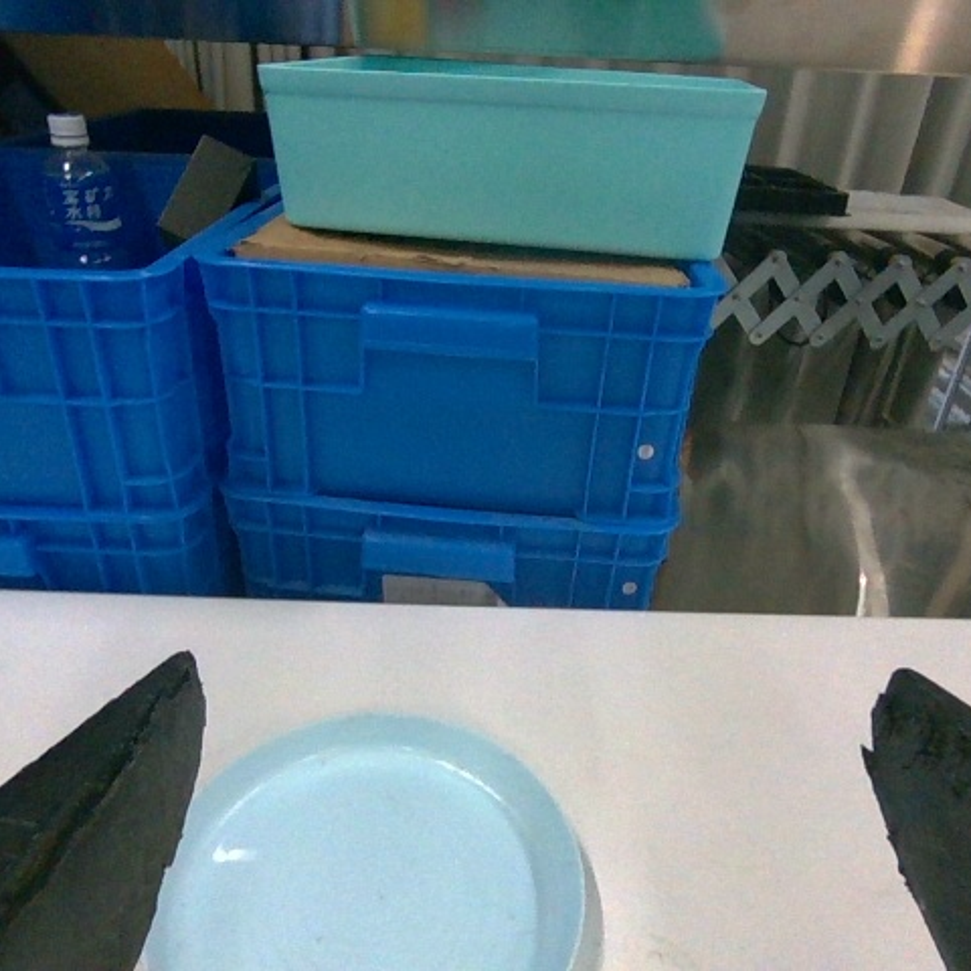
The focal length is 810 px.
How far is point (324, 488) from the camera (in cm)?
54.2
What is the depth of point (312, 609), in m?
0.520
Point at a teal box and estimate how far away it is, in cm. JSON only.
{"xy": [439, 150], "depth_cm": 50.6}
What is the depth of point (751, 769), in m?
0.425
